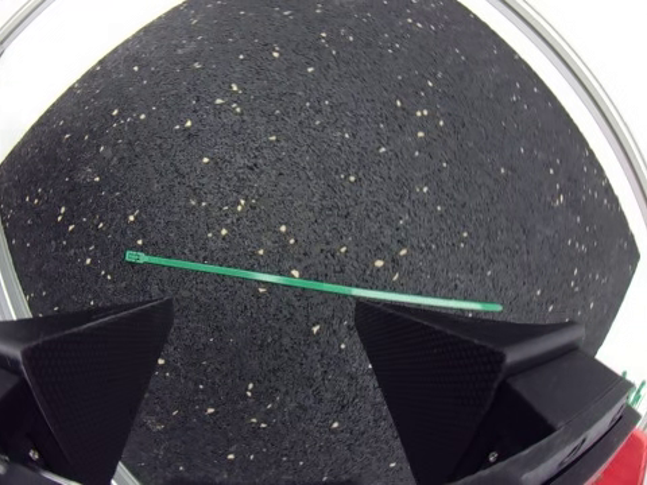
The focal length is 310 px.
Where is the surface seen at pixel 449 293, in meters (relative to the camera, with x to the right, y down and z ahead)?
(0.096, 0.038, 0.216)

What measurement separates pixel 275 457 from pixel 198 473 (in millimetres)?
69

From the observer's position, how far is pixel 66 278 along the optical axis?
0.199 meters

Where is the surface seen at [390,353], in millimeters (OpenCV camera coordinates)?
(21, 34, 89)

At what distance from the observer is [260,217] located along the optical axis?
215 millimetres

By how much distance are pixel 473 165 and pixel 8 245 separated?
0.465 metres

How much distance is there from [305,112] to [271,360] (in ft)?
0.620

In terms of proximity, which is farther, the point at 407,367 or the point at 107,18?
the point at 107,18

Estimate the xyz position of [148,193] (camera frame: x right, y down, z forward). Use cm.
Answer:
(-13.7, -3.9, 21.2)

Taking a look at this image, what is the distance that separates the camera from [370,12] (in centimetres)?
24.8

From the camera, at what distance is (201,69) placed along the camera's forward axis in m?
0.229

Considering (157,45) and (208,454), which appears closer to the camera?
(208,454)

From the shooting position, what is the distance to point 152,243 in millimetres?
208

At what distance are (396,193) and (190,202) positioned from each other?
0.155 m

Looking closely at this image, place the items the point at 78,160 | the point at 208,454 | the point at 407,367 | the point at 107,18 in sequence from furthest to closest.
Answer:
the point at 107,18
the point at 78,160
the point at 208,454
the point at 407,367

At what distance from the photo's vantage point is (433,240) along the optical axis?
220 mm

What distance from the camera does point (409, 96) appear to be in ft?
0.773

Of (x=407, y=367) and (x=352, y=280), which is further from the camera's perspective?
(x=352, y=280)

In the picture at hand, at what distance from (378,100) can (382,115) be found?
1.5 cm

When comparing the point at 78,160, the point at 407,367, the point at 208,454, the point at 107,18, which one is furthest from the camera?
the point at 107,18

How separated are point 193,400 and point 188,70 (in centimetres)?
28.4

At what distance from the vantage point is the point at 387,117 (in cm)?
23.1

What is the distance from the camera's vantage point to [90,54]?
24.1cm
